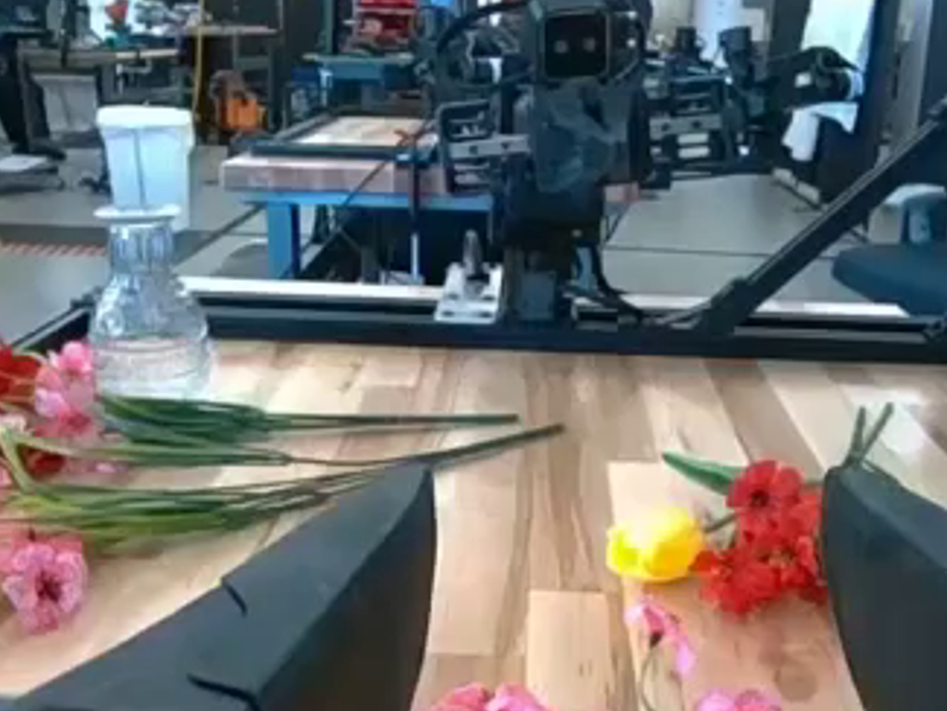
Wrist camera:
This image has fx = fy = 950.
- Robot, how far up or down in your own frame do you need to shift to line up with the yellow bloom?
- Down 17.7 cm
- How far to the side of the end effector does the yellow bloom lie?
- Right 3.5 cm
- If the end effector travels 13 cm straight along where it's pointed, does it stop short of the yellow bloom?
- Yep
